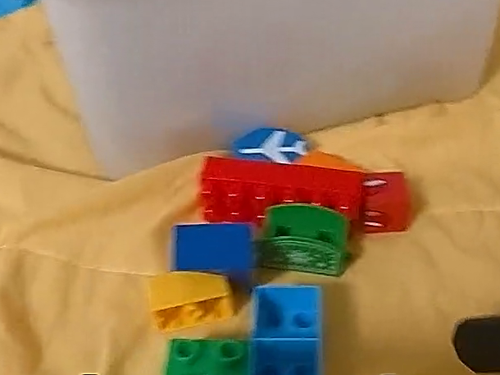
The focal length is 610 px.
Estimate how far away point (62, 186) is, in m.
0.290
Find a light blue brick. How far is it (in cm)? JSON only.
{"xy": [286, 352], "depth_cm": 20.6}
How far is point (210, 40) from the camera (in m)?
0.254
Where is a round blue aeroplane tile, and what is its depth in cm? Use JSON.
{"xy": [270, 144], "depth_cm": 29.6}
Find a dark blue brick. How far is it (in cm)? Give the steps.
Position in the image: (212, 247)
Opposite edges: (171, 250), (255, 255)
Size in the image = √((255 - 171)² + (255 - 250)²) = 84 px
Real size ≈ 3.1 cm
Depth = focal length × real size / size in the image = 610 × 3.1 / 84 = 22.5 cm
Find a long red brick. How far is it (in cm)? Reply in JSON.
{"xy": [280, 188], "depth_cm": 25.6}
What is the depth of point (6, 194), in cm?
29.2
